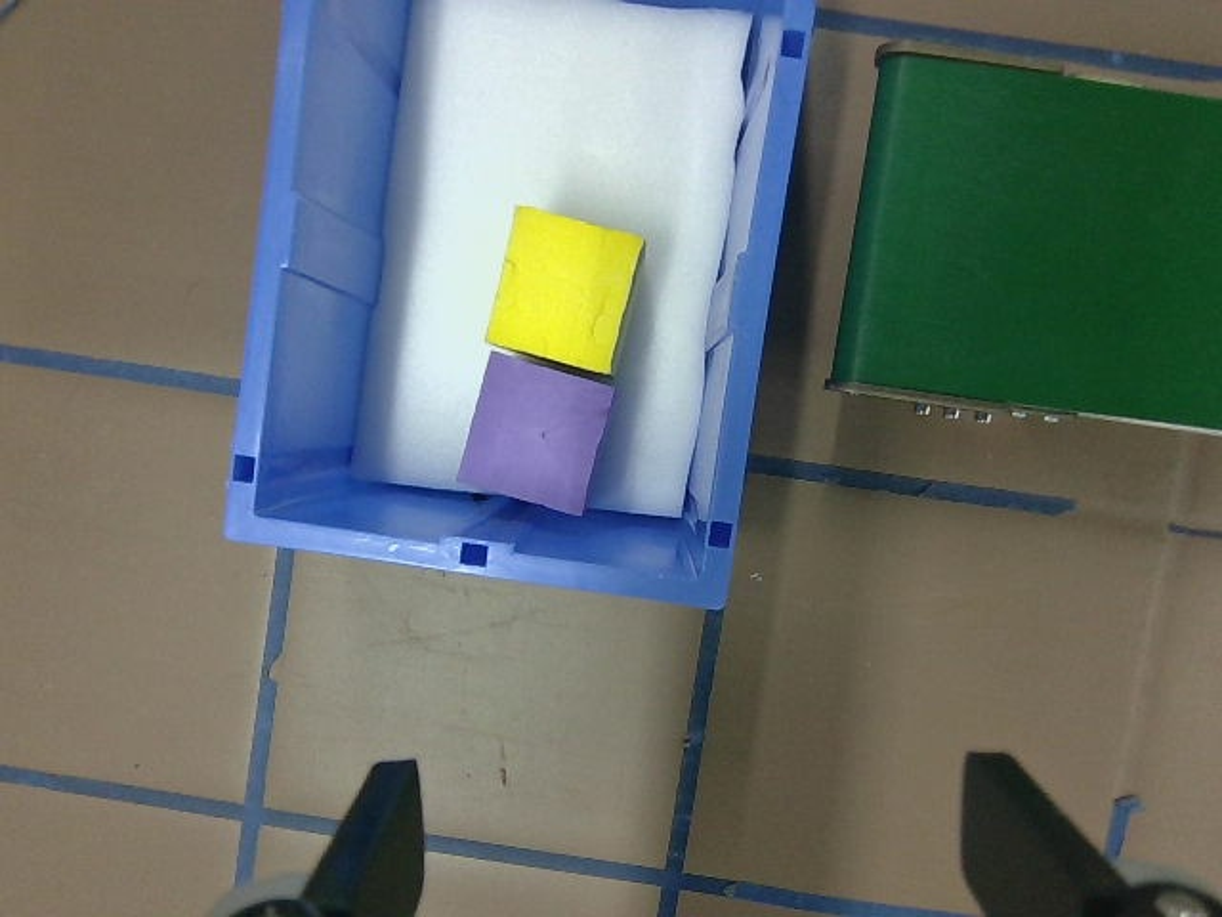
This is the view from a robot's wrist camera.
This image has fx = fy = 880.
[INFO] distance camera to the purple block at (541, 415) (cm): 39.4
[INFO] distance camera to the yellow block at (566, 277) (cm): 39.3
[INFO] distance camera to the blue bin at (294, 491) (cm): 38.6
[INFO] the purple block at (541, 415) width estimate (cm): 5.7
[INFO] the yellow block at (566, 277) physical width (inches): 2.2
